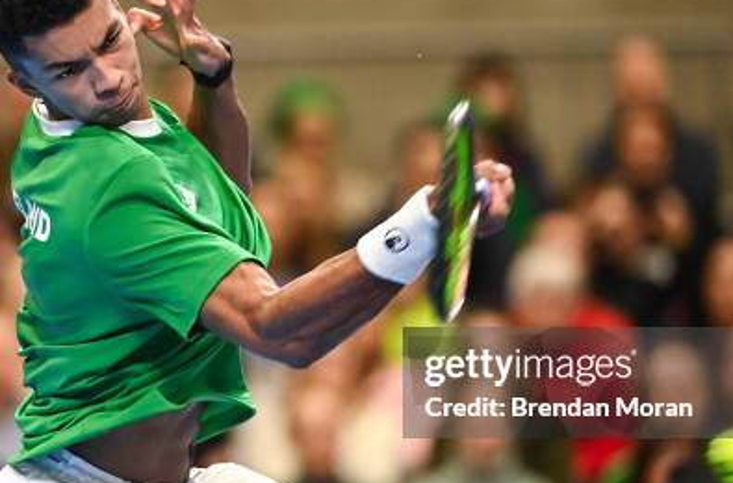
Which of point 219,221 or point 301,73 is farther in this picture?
point 301,73

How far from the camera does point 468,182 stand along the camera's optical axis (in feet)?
27.3

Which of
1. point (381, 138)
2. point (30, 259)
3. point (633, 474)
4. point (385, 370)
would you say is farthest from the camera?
point (381, 138)

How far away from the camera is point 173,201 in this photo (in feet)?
29.2

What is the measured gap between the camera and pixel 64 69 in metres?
9.10

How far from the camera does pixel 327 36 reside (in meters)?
21.5

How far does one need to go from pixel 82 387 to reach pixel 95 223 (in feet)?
1.68

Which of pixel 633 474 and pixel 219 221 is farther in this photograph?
pixel 633 474

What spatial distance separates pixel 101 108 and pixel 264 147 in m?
10.9

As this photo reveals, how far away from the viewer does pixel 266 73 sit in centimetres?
2044

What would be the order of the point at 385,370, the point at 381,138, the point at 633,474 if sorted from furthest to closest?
the point at 381,138, the point at 385,370, the point at 633,474

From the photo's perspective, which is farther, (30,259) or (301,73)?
(301,73)

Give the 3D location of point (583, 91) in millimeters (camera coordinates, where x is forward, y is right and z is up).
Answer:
(20016, 886, 610)

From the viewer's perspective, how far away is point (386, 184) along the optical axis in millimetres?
19207

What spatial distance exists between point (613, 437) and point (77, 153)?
9.42 ft

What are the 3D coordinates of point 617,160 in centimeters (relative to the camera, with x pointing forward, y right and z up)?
(1833, 94, 30)

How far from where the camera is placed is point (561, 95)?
19999 mm

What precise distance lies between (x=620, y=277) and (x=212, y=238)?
755 centimetres

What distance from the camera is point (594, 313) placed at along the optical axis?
15.1 m

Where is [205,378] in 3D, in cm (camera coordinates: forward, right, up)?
(947, -31, -26)

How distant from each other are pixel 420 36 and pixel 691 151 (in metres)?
3.09

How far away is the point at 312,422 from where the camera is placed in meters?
15.5

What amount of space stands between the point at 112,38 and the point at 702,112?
1047 cm
